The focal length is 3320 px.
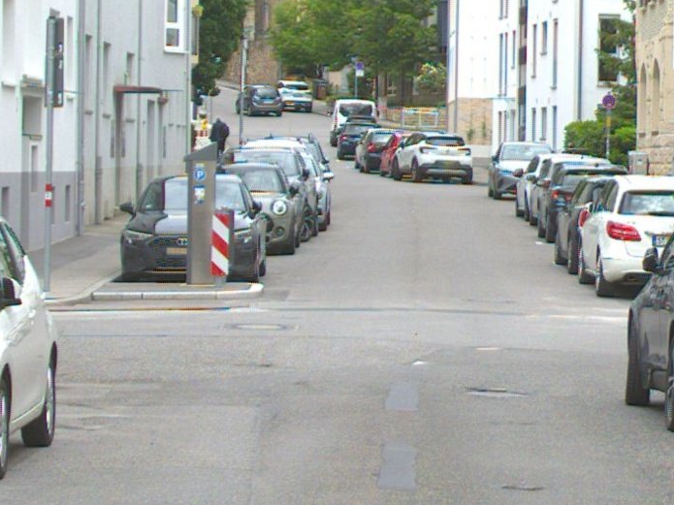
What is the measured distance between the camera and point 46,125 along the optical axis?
46.9m

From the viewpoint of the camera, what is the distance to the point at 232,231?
134 ft

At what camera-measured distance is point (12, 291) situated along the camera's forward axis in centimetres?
1819

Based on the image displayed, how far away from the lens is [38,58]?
153 feet

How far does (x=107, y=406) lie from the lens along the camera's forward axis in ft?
77.8

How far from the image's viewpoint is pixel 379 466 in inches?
736

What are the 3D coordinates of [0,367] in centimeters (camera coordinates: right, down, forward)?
(-176, 60, 1755)

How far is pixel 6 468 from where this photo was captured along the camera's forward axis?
17778mm

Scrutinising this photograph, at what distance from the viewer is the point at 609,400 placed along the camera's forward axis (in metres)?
25.2

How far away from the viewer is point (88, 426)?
21828 millimetres
